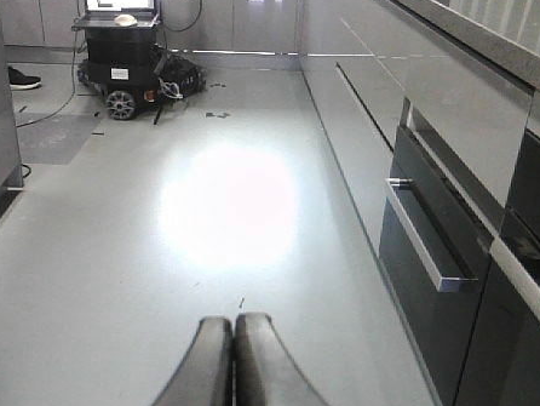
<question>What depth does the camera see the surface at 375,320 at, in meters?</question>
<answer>Close to 1.63 m.</answer>
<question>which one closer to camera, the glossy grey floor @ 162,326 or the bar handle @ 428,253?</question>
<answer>The nearer one is the bar handle.</answer>
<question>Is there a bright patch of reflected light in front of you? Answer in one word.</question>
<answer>Yes</answer>
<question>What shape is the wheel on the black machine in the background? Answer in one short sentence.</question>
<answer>The wheel is round.</answer>
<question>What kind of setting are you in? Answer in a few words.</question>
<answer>An indoor room with kitchen-style cabinets</answer>
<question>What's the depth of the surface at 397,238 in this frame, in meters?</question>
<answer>Approximately 1.56 m.</answer>
